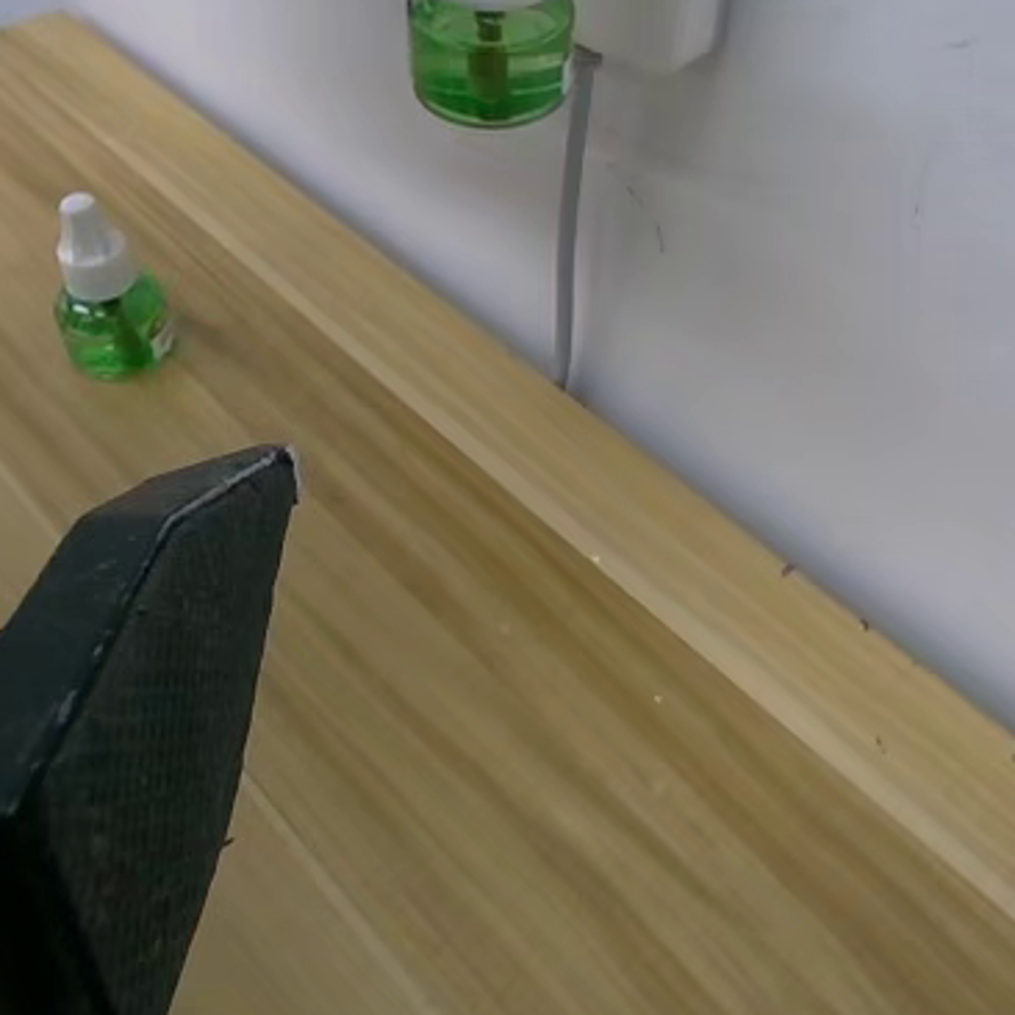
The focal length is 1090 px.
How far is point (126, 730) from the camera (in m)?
0.066
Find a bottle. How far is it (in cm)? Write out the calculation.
Location: (112, 309)
Edges: (55, 301), (145, 271)
Size in pixels = sqrt((145 - 55)^2 + (301 - 271)^2) = 95 px
Physical size: about 4.0 cm
Distance = focal length * physical size / size in pixels = 1090 * 4.0 / 95 = 45.9 cm
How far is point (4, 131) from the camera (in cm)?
63.0
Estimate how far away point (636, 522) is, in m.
0.443
